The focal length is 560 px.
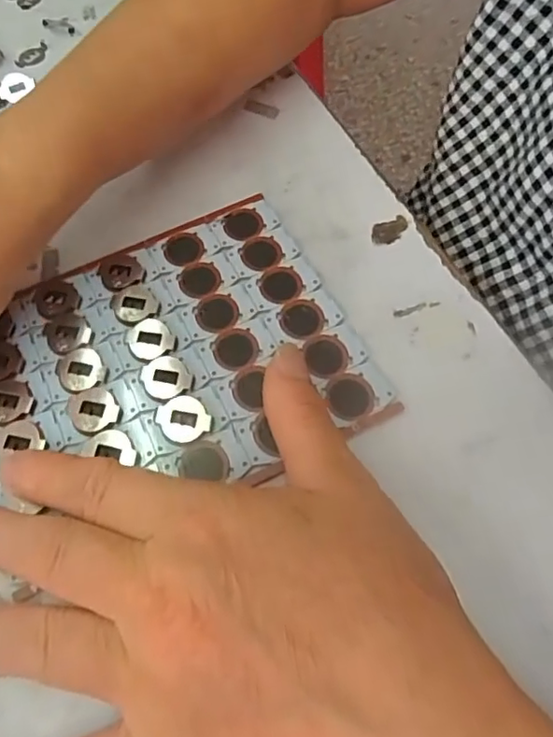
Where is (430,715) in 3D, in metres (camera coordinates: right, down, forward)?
(0.031, 0.070, 0.146)

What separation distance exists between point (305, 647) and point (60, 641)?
2.86 inches

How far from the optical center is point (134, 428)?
0.712 feet

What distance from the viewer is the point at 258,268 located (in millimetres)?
245

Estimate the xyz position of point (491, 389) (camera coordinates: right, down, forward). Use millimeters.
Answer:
(78, 3, 231)

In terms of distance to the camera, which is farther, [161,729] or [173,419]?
[173,419]

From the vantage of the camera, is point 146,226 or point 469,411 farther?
point 146,226

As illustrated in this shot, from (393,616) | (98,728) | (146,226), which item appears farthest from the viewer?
(146,226)

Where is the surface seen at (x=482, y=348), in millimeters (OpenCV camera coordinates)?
(78, -13, 238)

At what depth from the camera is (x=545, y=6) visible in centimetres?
21.1

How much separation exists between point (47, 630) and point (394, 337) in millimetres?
158

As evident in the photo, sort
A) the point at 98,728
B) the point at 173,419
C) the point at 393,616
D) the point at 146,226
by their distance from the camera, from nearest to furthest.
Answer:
the point at 393,616 < the point at 98,728 < the point at 173,419 < the point at 146,226

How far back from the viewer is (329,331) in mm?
235

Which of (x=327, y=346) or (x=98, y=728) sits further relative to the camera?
(x=327, y=346)

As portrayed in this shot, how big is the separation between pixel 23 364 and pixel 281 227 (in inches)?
4.99

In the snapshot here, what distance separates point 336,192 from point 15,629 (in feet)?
0.695

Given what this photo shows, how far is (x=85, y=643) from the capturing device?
0.570ft

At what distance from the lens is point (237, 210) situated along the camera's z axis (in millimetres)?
255

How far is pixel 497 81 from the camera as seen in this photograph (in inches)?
9.47

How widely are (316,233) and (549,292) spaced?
96 mm

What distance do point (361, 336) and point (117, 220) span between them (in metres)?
0.122

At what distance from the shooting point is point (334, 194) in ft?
0.863

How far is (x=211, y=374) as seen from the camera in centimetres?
22.7
